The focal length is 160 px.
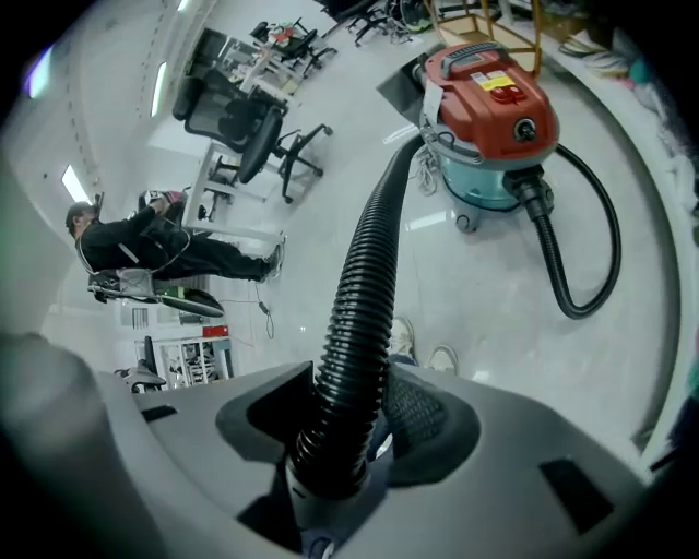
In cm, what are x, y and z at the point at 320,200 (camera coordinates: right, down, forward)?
(-17.9, -55.1, 101.6)

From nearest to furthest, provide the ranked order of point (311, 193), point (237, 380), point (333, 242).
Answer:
point (237, 380) < point (333, 242) < point (311, 193)

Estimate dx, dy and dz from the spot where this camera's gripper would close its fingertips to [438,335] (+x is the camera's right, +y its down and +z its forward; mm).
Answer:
(345, 140, 450)

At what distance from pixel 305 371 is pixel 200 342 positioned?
3.872m

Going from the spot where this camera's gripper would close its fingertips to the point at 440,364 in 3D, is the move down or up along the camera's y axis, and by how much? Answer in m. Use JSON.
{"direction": "down", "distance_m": 0.249}

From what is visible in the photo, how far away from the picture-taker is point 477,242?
1.558 ft

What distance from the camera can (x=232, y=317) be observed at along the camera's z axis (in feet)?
8.165

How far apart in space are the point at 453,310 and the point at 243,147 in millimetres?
1765

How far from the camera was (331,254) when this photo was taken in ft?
3.061

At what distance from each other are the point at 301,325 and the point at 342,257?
0.573m

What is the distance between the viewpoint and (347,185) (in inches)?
33.96

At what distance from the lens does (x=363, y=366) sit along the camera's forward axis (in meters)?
0.089

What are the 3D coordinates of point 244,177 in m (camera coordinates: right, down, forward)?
(-0.681, -0.702, 0.875)

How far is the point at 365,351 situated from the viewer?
0.092m

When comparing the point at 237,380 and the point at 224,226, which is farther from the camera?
the point at 224,226

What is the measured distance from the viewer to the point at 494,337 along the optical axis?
0.430 meters

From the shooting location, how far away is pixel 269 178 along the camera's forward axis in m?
1.679

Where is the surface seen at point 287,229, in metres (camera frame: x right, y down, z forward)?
(-0.491, -0.444, 1.279)

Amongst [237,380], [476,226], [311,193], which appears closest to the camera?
[237,380]

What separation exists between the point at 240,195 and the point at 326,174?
1.189 metres

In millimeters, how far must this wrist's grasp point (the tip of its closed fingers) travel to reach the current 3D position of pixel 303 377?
25

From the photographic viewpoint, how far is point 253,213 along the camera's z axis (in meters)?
1.928

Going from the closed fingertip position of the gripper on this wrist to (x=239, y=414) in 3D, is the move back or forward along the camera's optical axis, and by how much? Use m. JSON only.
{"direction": "back", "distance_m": 0.057}

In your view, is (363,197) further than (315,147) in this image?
No

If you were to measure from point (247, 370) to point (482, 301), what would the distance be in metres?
2.750

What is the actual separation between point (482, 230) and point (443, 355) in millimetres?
466
